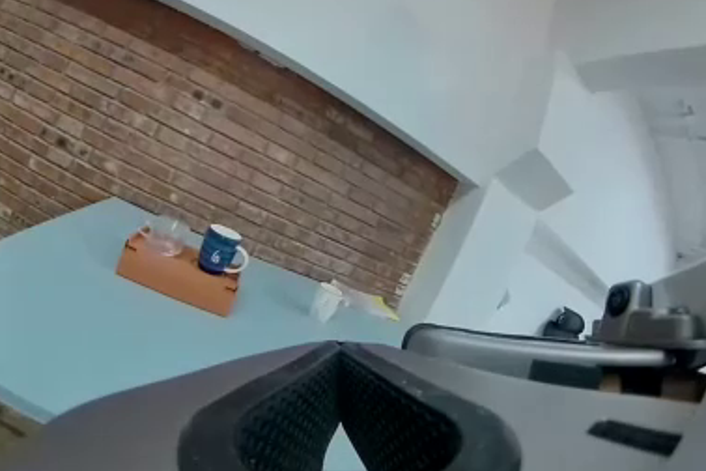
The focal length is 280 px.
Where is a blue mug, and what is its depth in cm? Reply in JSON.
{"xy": [221, 242], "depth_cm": 53.7}
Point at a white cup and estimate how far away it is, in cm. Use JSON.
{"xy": [329, 296], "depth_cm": 72.6}
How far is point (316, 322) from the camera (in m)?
0.733
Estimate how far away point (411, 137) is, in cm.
99.2
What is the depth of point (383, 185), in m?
1.132
